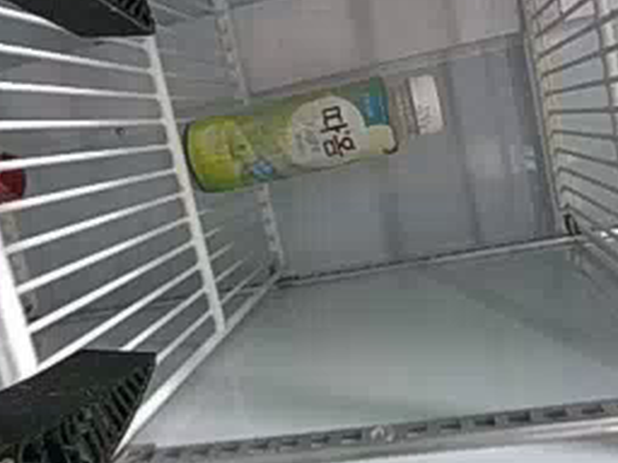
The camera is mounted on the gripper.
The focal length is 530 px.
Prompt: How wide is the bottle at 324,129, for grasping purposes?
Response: 5.2 cm.

